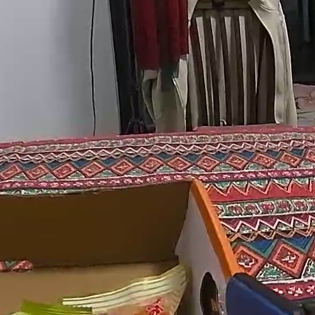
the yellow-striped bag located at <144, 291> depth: 28 centimetres.
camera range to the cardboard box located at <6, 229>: 32 centimetres.
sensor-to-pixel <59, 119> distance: 195 centimetres.
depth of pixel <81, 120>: 196 centimetres.
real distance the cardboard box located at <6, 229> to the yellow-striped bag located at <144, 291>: 12 centimetres.
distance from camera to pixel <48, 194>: 31 centimetres.
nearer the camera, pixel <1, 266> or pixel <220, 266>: Pixel <220, 266>.
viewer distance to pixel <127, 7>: 170 centimetres.
